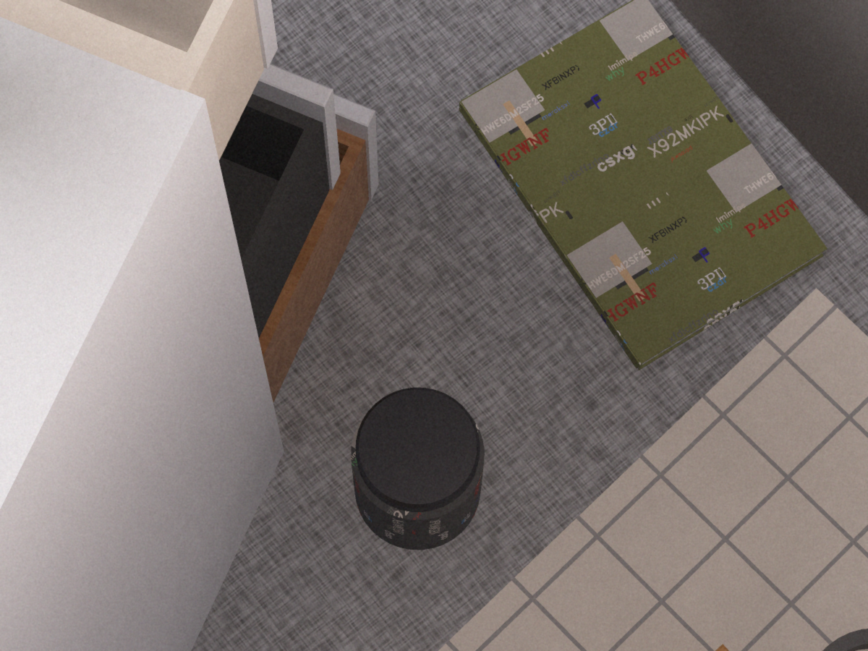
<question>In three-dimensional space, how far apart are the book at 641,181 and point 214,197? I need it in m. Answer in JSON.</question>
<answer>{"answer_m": 0.58}</answer>
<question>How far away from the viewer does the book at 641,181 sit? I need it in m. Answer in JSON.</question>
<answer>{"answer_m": 1.58}</answer>
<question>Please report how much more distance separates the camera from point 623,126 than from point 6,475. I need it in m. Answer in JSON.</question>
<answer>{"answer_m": 0.68}</answer>
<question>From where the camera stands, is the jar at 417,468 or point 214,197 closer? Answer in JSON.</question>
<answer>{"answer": "point 214,197"}</answer>
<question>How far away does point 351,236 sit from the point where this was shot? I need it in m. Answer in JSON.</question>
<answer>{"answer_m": 1.57}</answer>
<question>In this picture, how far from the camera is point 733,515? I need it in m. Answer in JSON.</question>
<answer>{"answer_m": 1.53}</answer>
